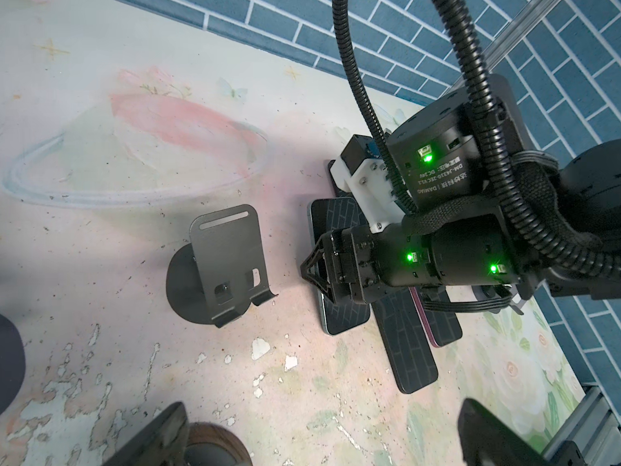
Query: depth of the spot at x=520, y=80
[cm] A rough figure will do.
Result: The depth is 67 centimeters.
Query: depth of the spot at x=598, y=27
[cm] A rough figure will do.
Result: The depth is 55 centimeters.
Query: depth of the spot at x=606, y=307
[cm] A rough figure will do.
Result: The depth is 53 centimeters.
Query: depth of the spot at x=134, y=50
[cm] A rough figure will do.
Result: The depth is 38 centimeters.
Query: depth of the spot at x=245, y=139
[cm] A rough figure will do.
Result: The depth is 40 centimeters.
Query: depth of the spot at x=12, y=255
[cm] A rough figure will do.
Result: The depth is 23 centimeters.
